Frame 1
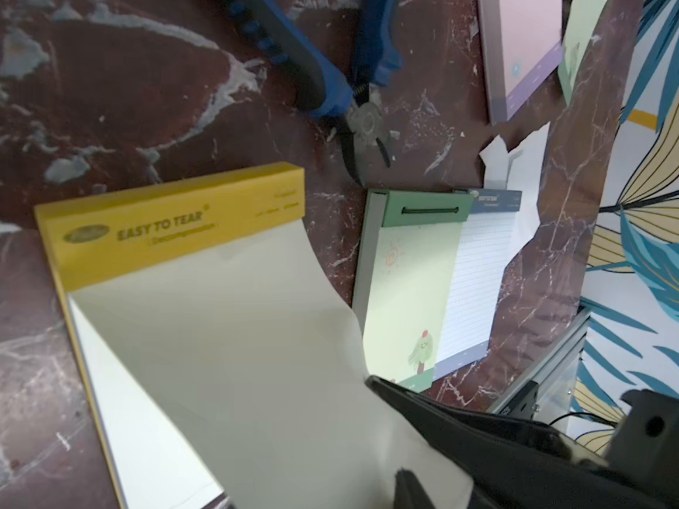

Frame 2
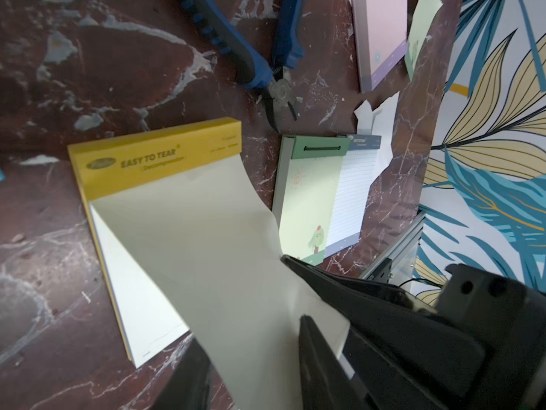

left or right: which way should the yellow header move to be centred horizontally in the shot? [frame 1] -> right
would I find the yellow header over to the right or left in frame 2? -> left
